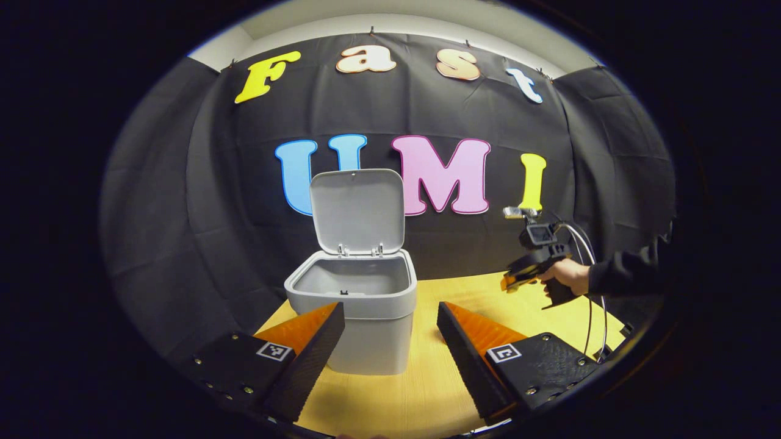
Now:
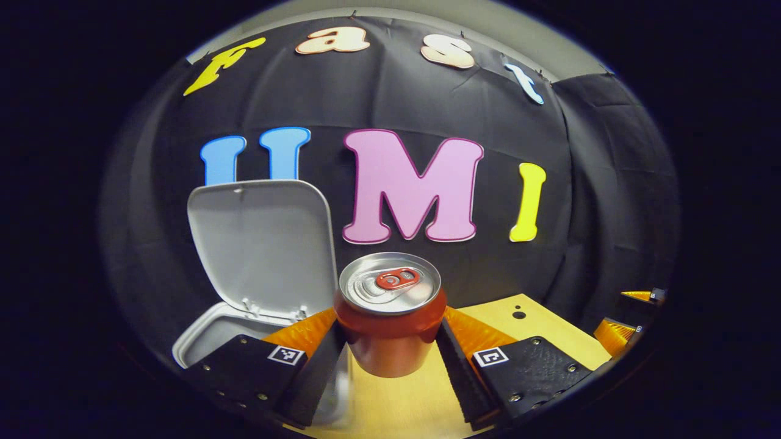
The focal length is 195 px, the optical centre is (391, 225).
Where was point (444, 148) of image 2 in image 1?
[461, 146]
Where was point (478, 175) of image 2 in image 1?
[487, 165]
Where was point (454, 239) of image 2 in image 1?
[472, 212]
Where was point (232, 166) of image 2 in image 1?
[307, 162]
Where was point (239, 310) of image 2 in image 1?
[332, 254]
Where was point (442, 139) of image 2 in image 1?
[458, 140]
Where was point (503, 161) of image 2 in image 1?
[507, 154]
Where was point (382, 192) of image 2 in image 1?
[420, 179]
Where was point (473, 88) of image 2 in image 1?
[480, 96]
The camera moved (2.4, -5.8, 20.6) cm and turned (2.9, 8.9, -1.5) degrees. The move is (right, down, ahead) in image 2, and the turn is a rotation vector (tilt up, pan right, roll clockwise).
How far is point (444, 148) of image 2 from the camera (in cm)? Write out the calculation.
In image 1: (461, 146)
Lens distortion: too large to triangulate
Depth by eye ≈ 43.8 cm
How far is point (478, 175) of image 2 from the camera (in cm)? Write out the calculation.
In image 1: (487, 165)
Lens distortion: too large to triangulate
Depth by eye ≈ 46.8 cm
